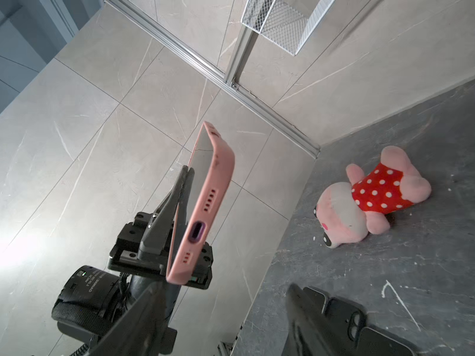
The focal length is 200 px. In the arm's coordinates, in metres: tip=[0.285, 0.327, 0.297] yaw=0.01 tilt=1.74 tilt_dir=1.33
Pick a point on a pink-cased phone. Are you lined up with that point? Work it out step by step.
Pink-cased phone: at (217, 181)
Going straight down, the gripper lands at: (227, 292)
Offset right in the image ≈ 0.039 m (as if seen from straight overhead; perspective puts the point's pixel left of the landing spot)
Offset up in the image ≈ 0.000 m
Image right, in the arm's axes = (cos(yaw), sin(yaw)) = (cos(0.01), sin(0.01)) = (1.000, 0.010)
Image up, in the arm's axes = (-sin(yaw), cos(yaw)) = (-0.010, 1.000)
Move = offset right × image right + offset up × image up = 0.039 × (1.000, 0.010) + 0.000 × (-0.010, 1.000) = (0.039, 0.000) m
New position = tip + move = (0.285, 0.327) + (0.039, 0.000) = (0.324, 0.327) m
Distance to move = √(0.039² + 0.000²) = 0.039 m
Lined up (within 0.02 m)? 0.039 ≥ 0.02, so no
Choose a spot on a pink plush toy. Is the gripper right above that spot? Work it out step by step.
Pink plush toy: at (352, 208)
Going straight down, the gripper lands at: (227, 292)
Offset right in the image ≈ 0.096 m
Offset up in the image ≈ 0.267 m
Image right, in the arm's axes = (cos(yaw), sin(yaw)) = (cos(0.01), sin(0.01)) = (1.000, 0.010)
Image up, in the arm's axes = (-sin(yaw), cos(yaw)) = (-0.010, 1.000)
Move = offset right × image right + offset up × image up = 0.096 × (1.000, 0.010) + 0.267 × (-0.010, 1.000) = (0.093, 0.268) m
New position = tip + move = (0.285, 0.327) + (0.093, 0.268) = (0.378, 0.595) m
Distance to move = √(0.093² + 0.268²) = 0.284 m
Lined up (within 0.02 m)? 0.284 ≥ 0.02, so no
